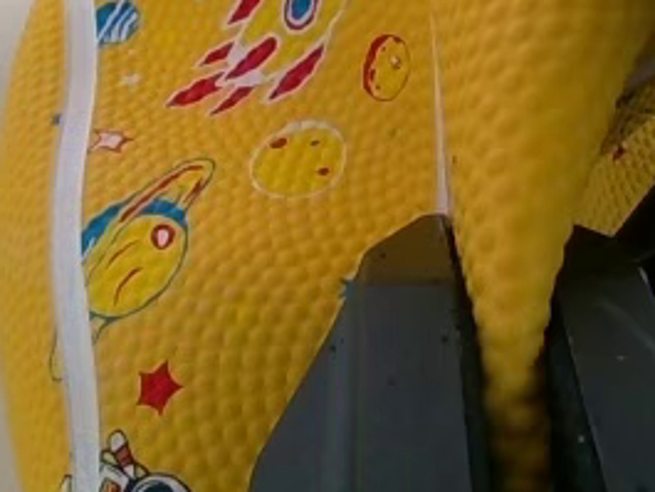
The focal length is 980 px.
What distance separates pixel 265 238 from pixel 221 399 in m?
0.020

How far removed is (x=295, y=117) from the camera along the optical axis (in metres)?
0.124

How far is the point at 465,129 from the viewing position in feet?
0.257

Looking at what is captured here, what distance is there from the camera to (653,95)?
0.101 meters

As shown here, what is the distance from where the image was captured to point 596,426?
0.210 feet

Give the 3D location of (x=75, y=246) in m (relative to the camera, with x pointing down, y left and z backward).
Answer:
(0.000, 0.031, -0.124)

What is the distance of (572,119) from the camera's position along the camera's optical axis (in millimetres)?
74

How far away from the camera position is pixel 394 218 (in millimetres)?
104

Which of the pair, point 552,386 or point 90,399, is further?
point 90,399

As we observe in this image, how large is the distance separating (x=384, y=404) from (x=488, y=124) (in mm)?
24

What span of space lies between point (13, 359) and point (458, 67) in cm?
8.0

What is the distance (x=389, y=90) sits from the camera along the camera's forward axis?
0.382 feet

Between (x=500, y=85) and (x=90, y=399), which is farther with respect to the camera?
(x=90, y=399)

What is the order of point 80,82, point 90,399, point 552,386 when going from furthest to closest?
1. point 80,82
2. point 90,399
3. point 552,386

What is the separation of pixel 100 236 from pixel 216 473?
0.039 metres

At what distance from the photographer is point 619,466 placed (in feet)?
0.205

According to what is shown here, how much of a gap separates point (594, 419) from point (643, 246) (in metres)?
0.054

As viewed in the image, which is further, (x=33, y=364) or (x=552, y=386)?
(x=33, y=364)

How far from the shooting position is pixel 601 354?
0.067m

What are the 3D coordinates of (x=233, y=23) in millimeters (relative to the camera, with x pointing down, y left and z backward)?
(-31, 13, -136)

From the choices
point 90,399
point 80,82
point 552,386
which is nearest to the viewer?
point 552,386

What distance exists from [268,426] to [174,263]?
1.03 inches

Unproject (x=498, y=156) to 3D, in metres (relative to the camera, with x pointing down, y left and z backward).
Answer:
(-0.007, -0.013, -0.074)
